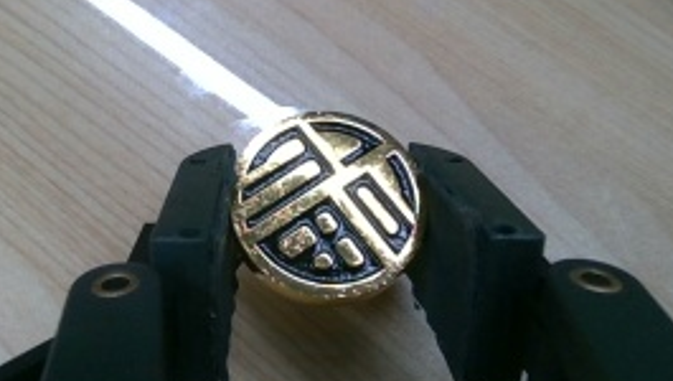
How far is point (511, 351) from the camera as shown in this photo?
7.6 centimetres

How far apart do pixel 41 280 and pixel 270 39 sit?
0.076 metres

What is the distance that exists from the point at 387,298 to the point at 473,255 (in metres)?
0.048

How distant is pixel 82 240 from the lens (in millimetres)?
112

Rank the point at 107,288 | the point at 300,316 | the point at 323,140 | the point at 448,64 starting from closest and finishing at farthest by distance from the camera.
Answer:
the point at 107,288, the point at 323,140, the point at 300,316, the point at 448,64

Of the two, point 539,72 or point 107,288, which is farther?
point 539,72

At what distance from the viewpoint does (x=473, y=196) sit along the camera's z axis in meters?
0.079

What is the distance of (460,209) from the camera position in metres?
0.076

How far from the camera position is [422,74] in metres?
0.136

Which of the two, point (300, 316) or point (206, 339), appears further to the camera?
point (300, 316)

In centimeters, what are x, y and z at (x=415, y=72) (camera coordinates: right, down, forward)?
(1.9, -2.9, 13.6)

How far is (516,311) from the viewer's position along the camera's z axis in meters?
0.073

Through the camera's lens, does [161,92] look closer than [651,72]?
Yes

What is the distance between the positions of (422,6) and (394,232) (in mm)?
83

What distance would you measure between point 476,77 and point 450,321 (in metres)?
0.077

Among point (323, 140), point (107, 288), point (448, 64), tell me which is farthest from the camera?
point (448, 64)

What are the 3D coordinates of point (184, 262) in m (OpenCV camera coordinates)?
(-0.019, 0.009, 0.067)

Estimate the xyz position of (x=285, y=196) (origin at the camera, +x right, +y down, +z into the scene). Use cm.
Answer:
(-0.8, 0.1, 8.2)

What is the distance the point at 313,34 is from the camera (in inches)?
5.36

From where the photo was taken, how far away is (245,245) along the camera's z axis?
78 millimetres

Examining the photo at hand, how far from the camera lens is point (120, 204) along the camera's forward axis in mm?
116

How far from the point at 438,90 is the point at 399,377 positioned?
0.216 ft

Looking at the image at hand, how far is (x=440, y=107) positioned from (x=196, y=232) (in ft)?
0.267
